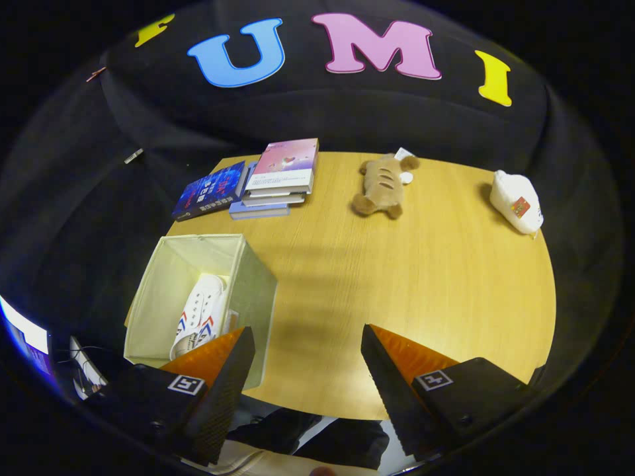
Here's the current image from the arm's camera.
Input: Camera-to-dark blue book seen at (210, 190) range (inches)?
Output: 23.6 inches
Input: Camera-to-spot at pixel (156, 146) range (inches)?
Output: 31.4 inches
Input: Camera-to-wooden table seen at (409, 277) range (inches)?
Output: 16.0 inches
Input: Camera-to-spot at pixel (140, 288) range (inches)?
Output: 10.8 inches
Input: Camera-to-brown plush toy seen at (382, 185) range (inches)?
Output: 19.6 inches
